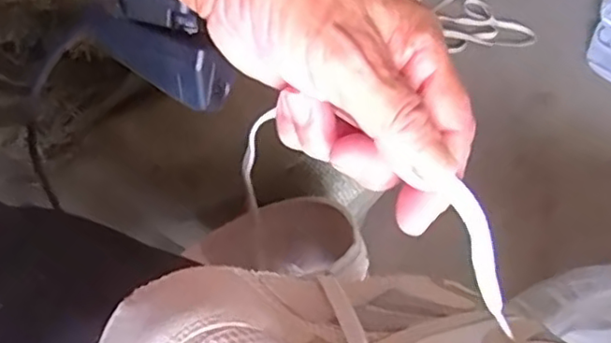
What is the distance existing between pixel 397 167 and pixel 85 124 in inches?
18.71

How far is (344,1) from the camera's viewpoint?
8.38 inches

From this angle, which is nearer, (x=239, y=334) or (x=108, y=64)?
(x=239, y=334)

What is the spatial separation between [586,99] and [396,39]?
29.03 inches

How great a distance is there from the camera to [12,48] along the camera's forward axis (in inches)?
24.41

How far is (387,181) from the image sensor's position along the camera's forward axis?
9.57 inches

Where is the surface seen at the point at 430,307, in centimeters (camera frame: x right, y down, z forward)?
(5.9, 6.4, 28.8)

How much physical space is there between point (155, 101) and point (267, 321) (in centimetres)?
36.9

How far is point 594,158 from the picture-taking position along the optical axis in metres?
0.83

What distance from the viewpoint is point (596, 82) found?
0.87 m

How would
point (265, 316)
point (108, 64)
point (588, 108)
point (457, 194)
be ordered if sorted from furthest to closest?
point (588, 108), point (108, 64), point (265, 316), point (457, 194)

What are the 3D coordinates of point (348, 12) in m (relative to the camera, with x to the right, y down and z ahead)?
(0.014, -0.052, 0.213)

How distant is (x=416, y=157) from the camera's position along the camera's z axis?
8.51 inches

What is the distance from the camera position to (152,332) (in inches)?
9.01

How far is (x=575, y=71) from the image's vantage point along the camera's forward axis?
0.89m

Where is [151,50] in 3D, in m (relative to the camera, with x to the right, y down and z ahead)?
(-0.067, -0.051, 0.277)

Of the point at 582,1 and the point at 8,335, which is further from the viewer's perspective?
the point at 582,1

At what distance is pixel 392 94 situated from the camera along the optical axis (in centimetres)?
21.2

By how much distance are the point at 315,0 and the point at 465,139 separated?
0.07 metres

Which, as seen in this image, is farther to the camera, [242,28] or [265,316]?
[265,316]

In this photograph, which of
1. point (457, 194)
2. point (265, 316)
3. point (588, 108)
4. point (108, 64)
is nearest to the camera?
point (457, 194)

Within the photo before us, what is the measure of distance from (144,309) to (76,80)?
0.44 metres

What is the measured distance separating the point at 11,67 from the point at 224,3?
492mm
